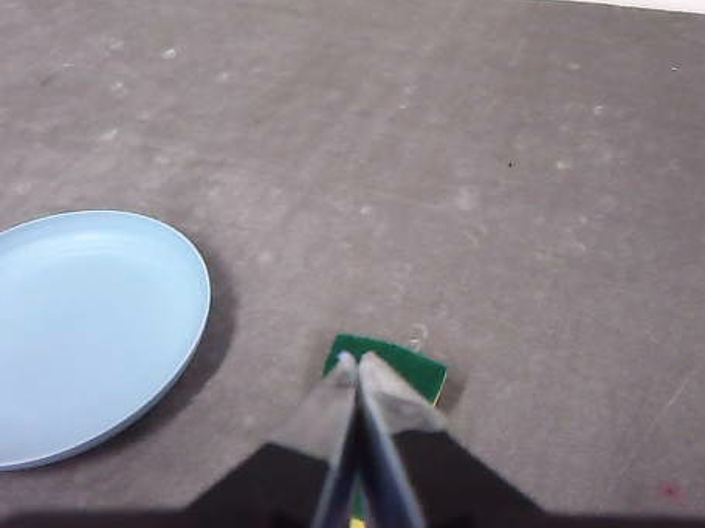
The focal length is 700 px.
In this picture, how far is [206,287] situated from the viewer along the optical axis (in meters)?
0.45

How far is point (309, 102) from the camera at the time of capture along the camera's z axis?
62.6 centimetres

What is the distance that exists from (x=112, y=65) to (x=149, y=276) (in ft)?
1.03

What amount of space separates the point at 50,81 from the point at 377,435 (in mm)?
680

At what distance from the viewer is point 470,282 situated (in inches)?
18.27

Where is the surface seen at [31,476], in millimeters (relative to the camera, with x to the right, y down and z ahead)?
(-175, 116, 390)

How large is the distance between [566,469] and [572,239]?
6.87 inches

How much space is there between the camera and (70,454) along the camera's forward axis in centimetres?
37.7

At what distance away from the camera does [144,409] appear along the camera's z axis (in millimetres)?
389

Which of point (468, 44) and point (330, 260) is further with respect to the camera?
point (468, 44)

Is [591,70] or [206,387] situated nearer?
[206,387]

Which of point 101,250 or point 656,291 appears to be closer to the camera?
point 656,291

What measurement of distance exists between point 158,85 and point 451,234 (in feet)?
1.11

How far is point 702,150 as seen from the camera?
54.0 cm

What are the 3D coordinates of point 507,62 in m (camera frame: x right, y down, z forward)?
(0.146, -0.190, 0.651)

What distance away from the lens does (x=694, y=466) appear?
0.37 m

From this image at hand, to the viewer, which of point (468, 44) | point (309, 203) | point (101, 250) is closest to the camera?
point (101, 250)

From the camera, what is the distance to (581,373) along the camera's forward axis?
0.41 meters

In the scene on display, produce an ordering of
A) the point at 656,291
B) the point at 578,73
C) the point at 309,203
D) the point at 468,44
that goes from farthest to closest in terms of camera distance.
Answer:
the point at 468,44 → the point at 578,73 → the point at 309,203 → the point at 656,291

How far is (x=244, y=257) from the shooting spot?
0.49 metres

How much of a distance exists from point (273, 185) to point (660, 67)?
14.49 inches

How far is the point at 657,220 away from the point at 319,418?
44.8 centimetres

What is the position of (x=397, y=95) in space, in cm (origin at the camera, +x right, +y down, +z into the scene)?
(4.1, -15.3, 62.5)
